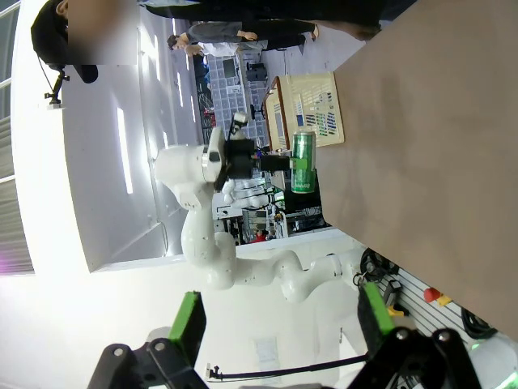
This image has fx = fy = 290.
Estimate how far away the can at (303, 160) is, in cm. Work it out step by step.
Physical size ≈ 13.3 cm
Edges: (303, 193), (304, 131)
Size in pixels = √((304 − 303)² + (193 − 131)²) = 62 px
Depth = focal length × physical size ÷ size in pixels = 290 × 13.3 ÷ 62 = 62.2 cm
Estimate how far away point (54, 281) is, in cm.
203.5
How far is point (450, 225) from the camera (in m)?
0.462
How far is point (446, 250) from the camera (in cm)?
48.0
